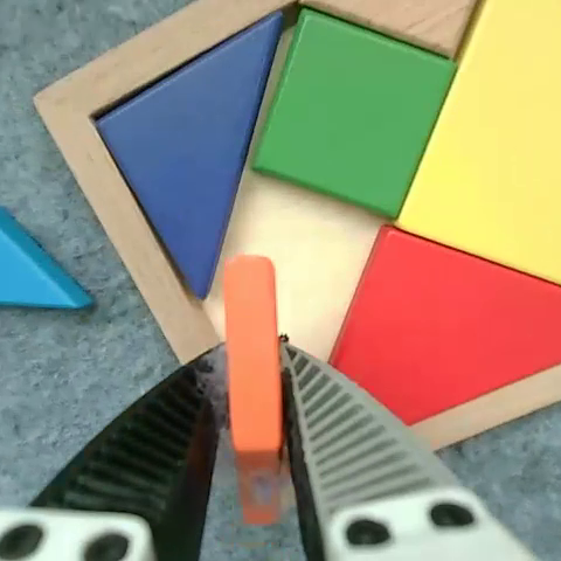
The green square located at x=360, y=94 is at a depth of 4.5 inches.
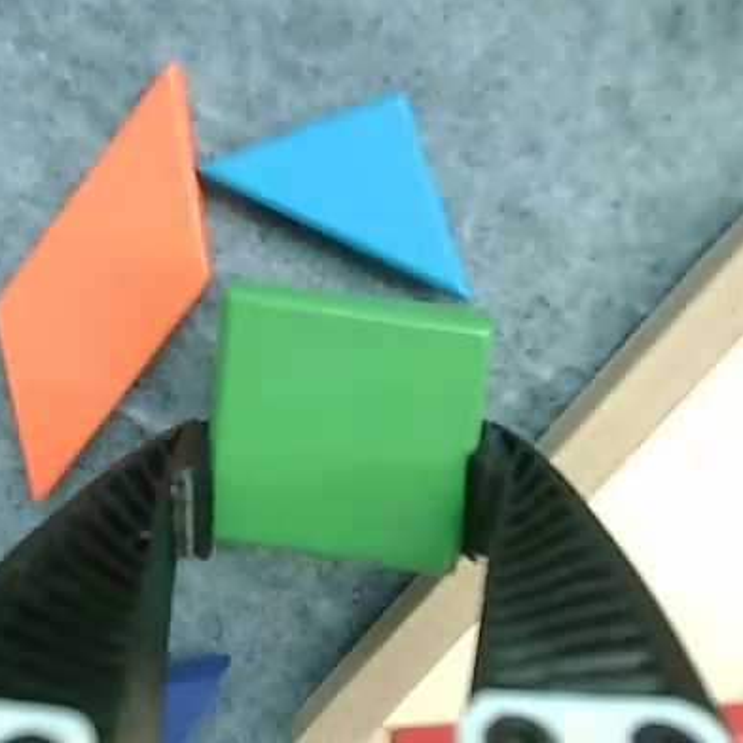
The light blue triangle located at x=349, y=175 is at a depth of 5.1 inches.
